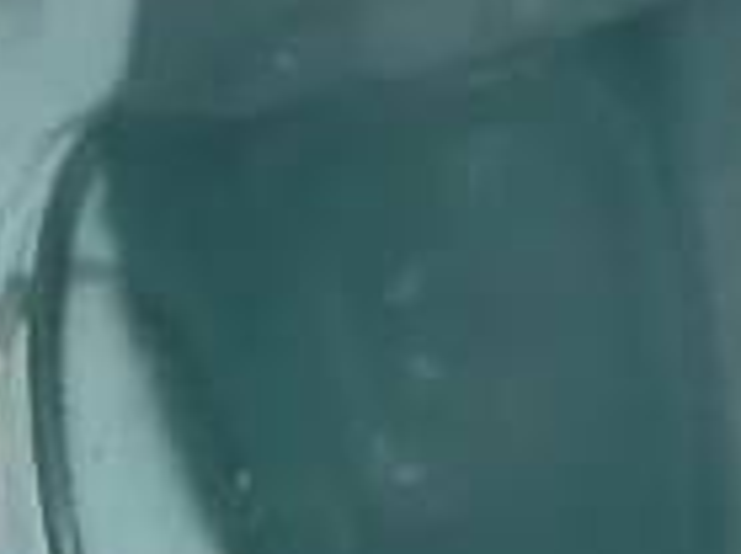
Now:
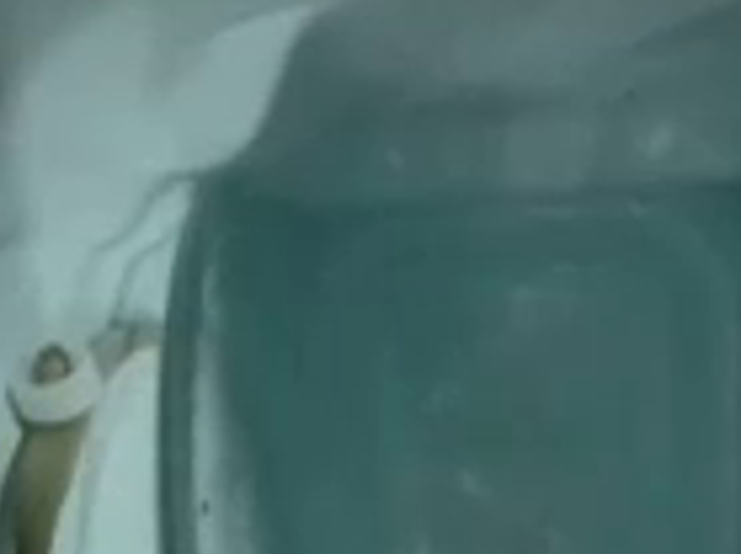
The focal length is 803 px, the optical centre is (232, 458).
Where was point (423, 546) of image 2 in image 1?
[386, 430]
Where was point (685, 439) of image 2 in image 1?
[619, 284]
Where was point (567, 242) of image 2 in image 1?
[471, 113]
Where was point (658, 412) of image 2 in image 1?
[589, 262]
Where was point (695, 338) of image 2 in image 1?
[612, 184]
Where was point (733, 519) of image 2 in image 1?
[679, 353]
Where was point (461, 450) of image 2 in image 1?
[404, 332]
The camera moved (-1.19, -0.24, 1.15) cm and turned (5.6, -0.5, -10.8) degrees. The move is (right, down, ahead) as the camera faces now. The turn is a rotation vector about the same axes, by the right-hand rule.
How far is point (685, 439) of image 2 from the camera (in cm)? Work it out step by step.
Match in image 1: (619, 284)
Lens distortion: too large to triangulate
Depth by eye ~ 29.2 cm
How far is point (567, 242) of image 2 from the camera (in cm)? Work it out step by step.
Match in image 1: (471, 113)
Lens distortion: too large to triangulate
Depth by eye ~ 28.6 cm
